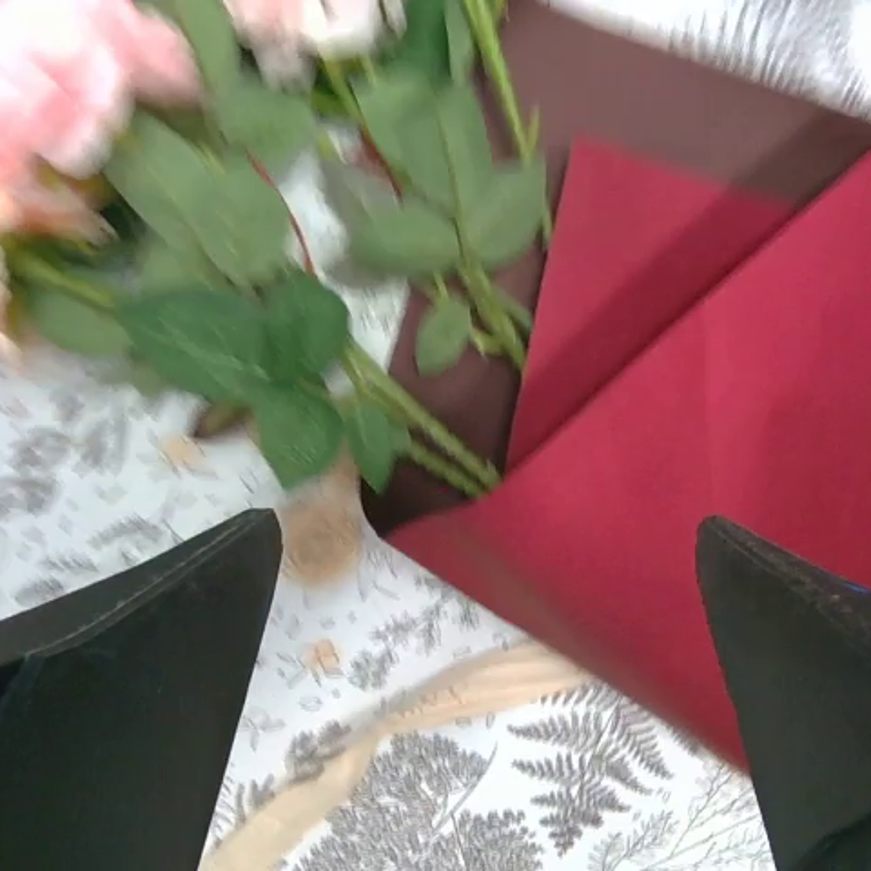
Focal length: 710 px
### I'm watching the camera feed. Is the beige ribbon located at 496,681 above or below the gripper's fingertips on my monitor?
In the 2D image, the beige ribbon located at 496,681 is below the gripper's fingertips.

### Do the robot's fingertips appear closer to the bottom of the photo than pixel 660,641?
No.

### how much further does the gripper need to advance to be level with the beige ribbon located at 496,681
Something like 1.6 in.

